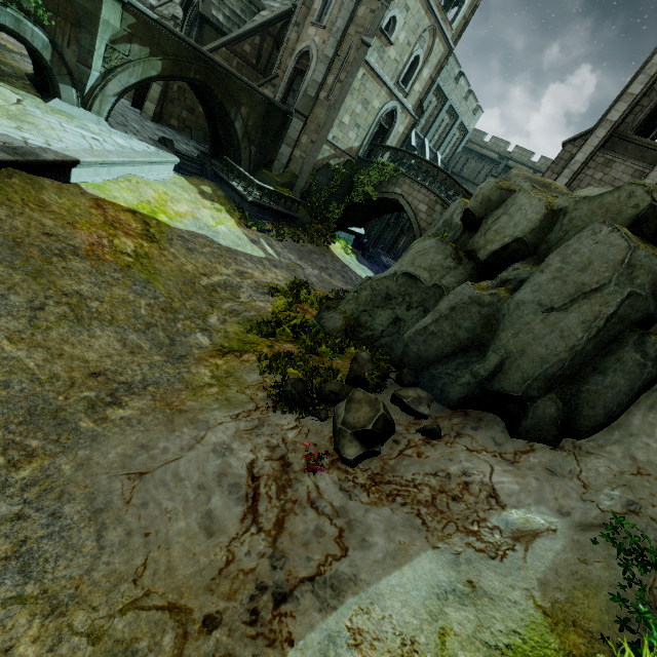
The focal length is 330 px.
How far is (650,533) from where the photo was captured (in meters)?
4.31

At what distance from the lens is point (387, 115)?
74.3 feet

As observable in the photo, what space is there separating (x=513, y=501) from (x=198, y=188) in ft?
63.4

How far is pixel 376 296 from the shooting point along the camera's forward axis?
10844 mm

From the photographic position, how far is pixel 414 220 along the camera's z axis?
20625 millimetres

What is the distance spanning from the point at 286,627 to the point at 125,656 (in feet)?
5.01

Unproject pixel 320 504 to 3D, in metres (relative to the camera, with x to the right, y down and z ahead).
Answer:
(-0.11, 2.52, 4.71)

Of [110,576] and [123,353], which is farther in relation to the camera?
[123,353]

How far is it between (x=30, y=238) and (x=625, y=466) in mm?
12147

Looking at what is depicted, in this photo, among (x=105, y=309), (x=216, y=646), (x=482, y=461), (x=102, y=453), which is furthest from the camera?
(x=105, y=309)

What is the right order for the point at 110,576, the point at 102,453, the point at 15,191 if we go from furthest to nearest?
the point at 15,191 → the point at 102,453 → the point at 110,576

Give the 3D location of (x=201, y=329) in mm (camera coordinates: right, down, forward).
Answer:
(-3479, 14, 9016)

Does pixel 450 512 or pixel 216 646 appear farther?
pixel 450 512

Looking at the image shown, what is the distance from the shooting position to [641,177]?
16.4 meters

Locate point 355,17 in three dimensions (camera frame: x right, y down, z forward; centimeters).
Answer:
(159, -1814, 1919)

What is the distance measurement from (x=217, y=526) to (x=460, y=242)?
10.3 m

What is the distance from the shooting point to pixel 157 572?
148 inches

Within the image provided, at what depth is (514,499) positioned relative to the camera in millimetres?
4762

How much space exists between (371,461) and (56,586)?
13.5ft

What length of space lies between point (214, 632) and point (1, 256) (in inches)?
304

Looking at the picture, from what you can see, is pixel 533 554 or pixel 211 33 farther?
pixel 211 33

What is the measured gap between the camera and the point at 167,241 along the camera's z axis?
1121 cm

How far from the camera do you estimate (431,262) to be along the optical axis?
997 centimetres
